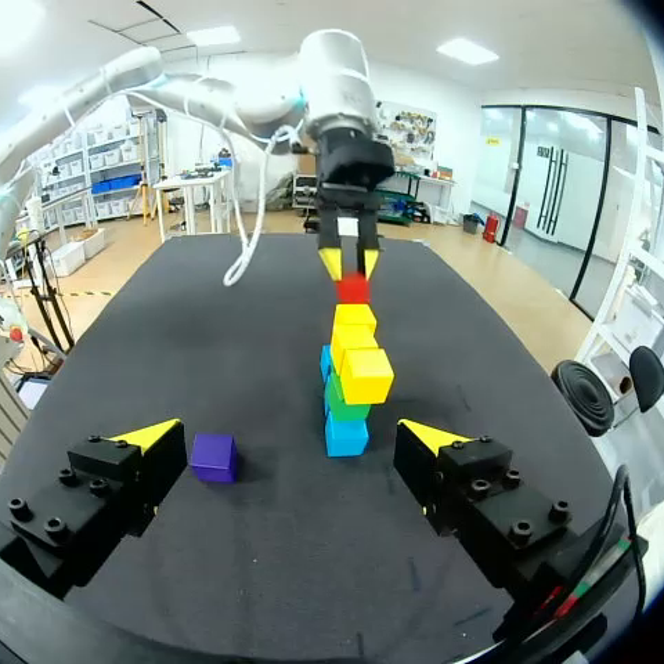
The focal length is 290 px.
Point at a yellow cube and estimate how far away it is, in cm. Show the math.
Position in the image: (367, 374)
Opposite edges: (367, 349), (367, 403)
Apparent size = 403 - 349 = 54 px
Physical size: about 3.9 cm
Distance from the camera = focal length * physical size / apparent size = 290 * 3.9 / 54 = 20.9 cm
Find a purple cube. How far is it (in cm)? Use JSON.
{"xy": [213, 457], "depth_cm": 19.3}
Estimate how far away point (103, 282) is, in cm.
208.0
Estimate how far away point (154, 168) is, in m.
3.527
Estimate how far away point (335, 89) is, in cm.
27.8
